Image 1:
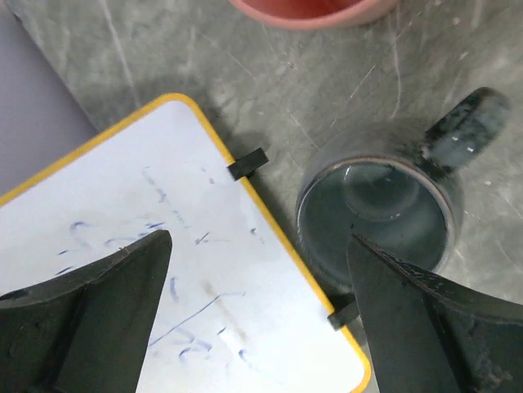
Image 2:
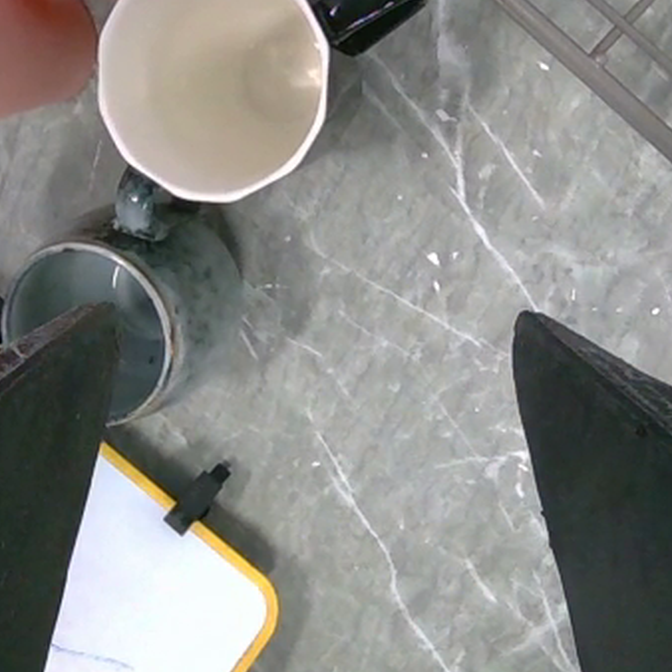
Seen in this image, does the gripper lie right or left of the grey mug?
right
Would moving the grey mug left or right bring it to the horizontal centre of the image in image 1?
left
